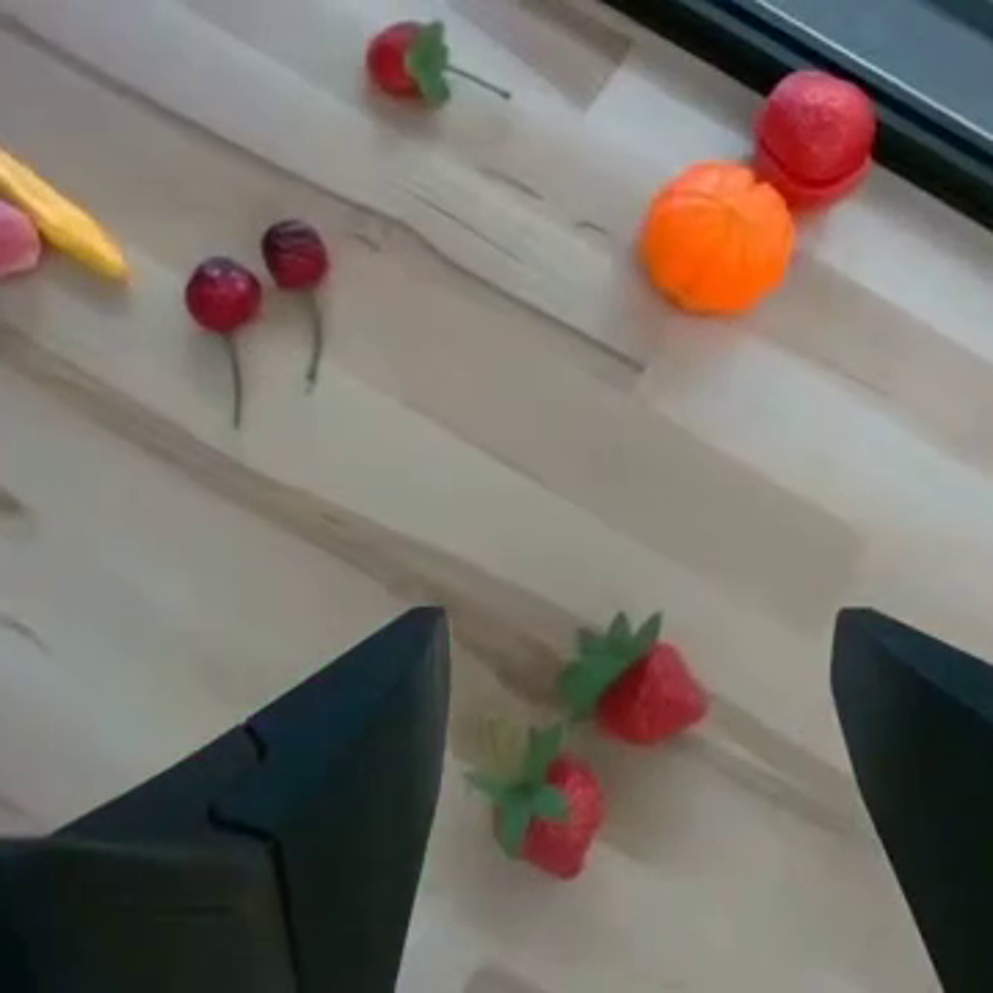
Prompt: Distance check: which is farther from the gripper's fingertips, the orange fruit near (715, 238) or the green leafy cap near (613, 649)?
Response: the orange fruit

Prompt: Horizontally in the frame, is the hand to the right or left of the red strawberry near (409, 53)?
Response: right

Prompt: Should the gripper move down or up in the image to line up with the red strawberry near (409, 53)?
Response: up

